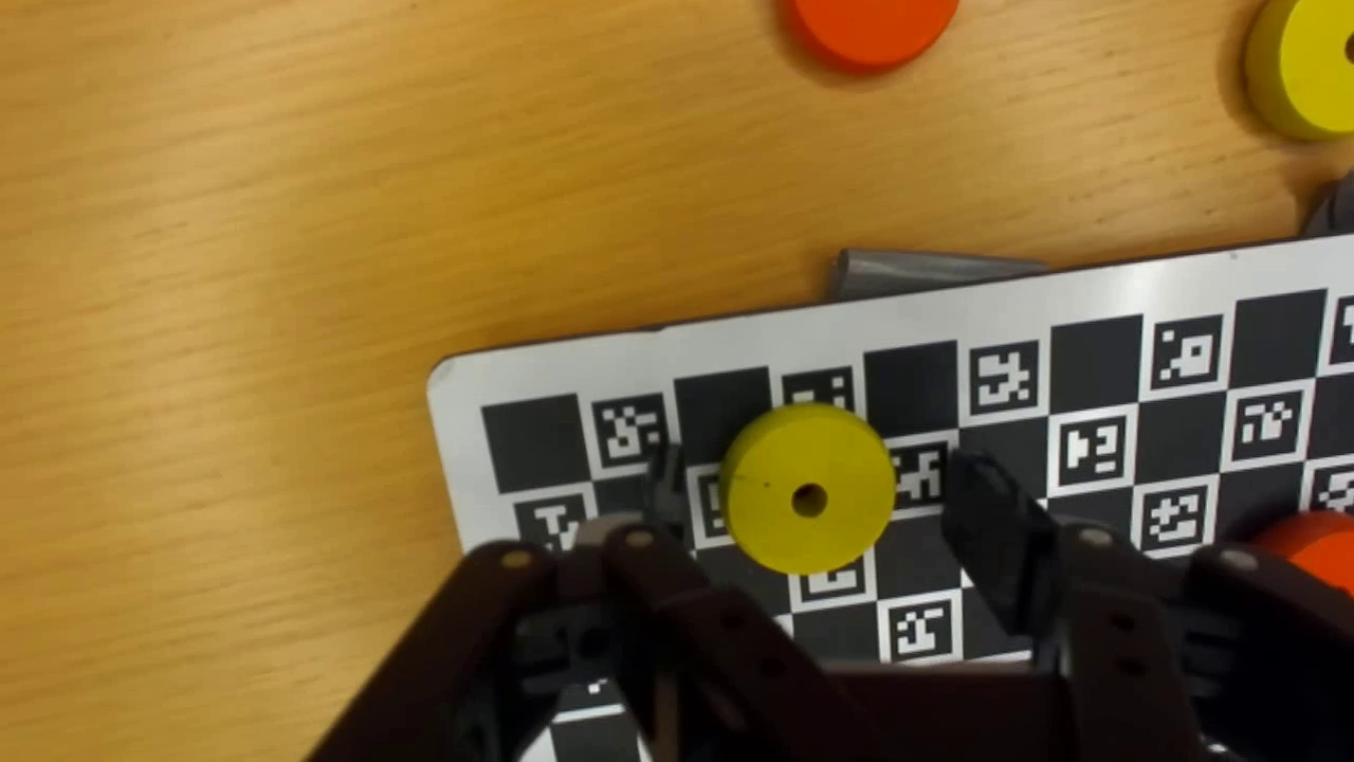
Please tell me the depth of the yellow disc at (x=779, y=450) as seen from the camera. 0.157 m
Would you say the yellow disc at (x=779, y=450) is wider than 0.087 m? No
